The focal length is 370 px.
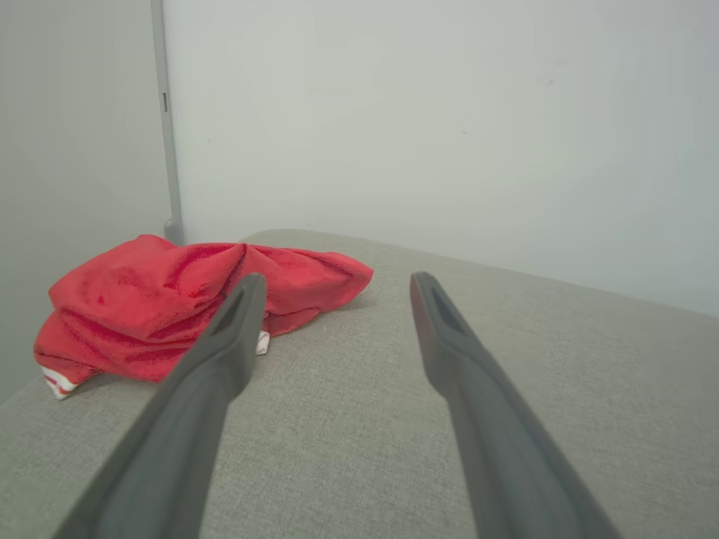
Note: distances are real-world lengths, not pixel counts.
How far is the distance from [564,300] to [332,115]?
0.493 m

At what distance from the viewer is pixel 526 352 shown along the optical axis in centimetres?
33.9

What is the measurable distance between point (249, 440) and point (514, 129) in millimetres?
588

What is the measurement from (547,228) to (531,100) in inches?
8.47

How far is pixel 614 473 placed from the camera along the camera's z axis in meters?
0.240

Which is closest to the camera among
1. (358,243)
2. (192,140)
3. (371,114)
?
(358,243)

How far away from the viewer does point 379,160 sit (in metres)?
0.678

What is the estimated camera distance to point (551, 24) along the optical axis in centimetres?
52.2

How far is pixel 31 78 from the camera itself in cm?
49.3

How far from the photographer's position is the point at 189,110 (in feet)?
2.463

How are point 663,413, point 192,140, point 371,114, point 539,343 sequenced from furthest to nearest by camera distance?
point 192,140 → point 371,114 → point 539,343 → point 663,413

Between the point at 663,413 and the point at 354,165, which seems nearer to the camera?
the point at 663,413

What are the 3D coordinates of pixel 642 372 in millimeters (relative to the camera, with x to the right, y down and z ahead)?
(254, 93, 330)

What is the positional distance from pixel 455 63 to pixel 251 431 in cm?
59.8

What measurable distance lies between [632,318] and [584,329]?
0.265 ft

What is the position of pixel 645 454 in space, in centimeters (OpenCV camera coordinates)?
(19.9, 12.9, 25.4)

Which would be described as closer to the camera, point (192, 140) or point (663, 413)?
point (663, 413)

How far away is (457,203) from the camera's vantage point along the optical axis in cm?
66.8

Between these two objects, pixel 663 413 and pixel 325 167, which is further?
pixel 325 167

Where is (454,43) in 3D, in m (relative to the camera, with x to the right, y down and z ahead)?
(0.149, -0.360, 0.567)

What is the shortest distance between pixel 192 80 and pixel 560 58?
0.674 m

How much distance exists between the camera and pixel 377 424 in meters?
0.259

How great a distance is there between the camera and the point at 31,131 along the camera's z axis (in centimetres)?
51.3
